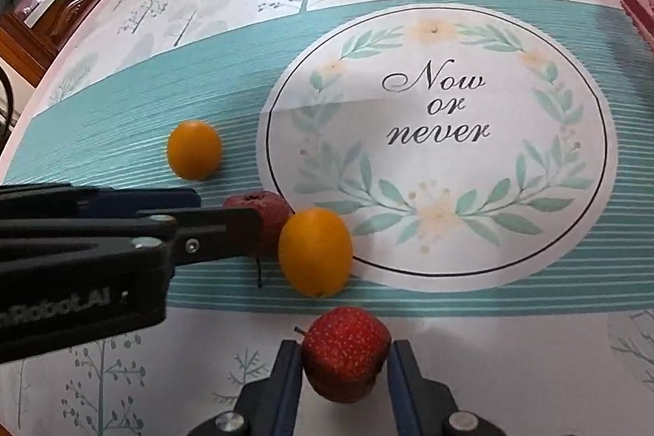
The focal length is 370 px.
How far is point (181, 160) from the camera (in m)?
0.185
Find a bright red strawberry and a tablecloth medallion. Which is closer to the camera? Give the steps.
Bright red strawberry: pixel (347, 344), depth: about 11.6 cm
Tablecloth medallion: pixel (458, 138), depth: about 17.5 cm
Comparison: 11.6 < 17.5
Closer to the camera: bright red strawberry
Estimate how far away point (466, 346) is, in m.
0.142
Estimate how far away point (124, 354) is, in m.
0.181
